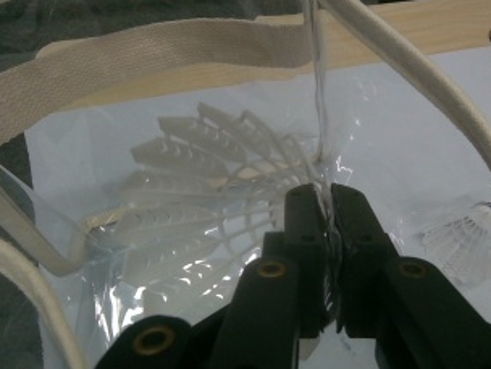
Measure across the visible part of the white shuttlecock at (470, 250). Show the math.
Physical size: about 5.9 cm
Edge pixels: (454, 216), (484, 279)
Apparent size = sqrt((484 - 454)^2 + (279 - 216)^2) = 70 px
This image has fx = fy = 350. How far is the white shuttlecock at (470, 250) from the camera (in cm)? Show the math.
Distance = focal length * physical size / apparent size = 350 * 5.9 / 70 = 29.5 cm
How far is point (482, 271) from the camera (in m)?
0.306
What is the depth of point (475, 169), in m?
0.345
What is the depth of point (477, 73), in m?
0.393
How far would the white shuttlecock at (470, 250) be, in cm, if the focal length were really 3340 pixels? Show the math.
Distance = focal length * physical size / apparent size = 3340 * 5.9 / 70 = 281.5 cm
